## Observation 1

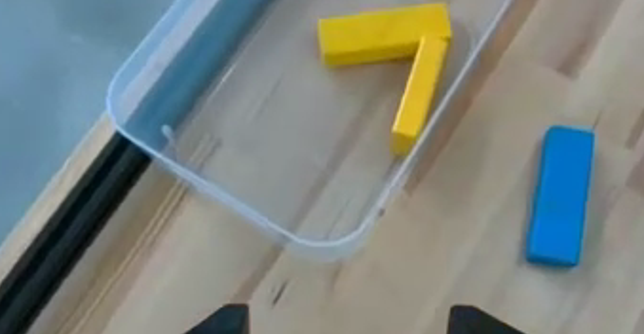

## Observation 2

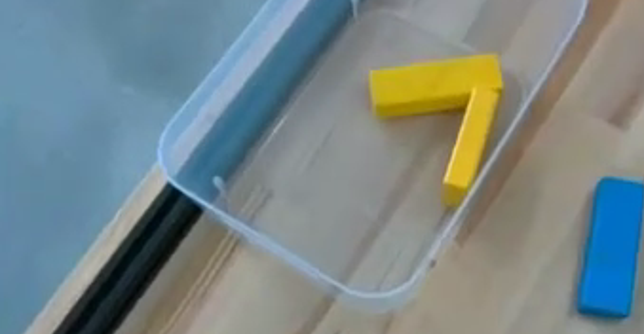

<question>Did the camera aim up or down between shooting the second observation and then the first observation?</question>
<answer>down</answer>
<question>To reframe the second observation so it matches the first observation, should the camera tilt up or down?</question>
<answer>down</answer>
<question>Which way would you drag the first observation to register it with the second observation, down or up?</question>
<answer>down</answer>
